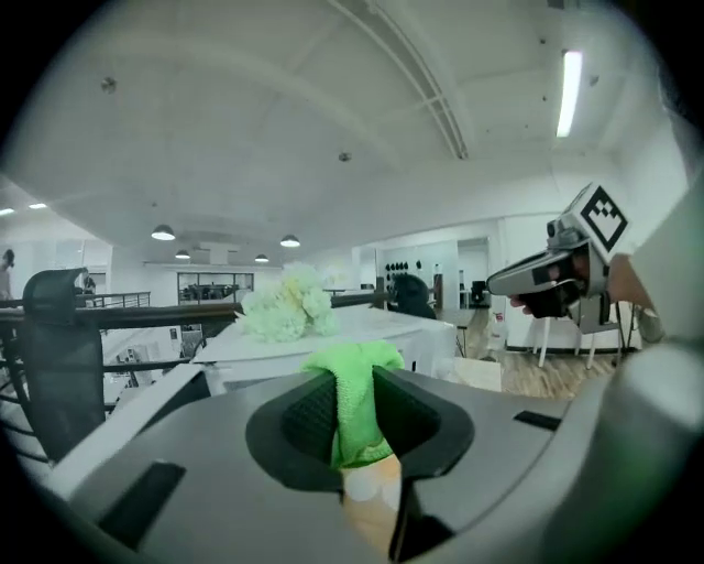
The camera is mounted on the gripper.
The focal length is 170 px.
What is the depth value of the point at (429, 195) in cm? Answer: I'd estimate 296 cm.
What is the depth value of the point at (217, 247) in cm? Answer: I'd estimate 514 cm.
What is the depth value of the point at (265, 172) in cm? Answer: I'd estimate 312 cm.
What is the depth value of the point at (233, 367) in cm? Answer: I'd estimate 16 cm.
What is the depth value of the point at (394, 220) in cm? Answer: I'd estimate 353 cm.
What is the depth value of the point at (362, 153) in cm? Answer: I'd estimate 281 cm.
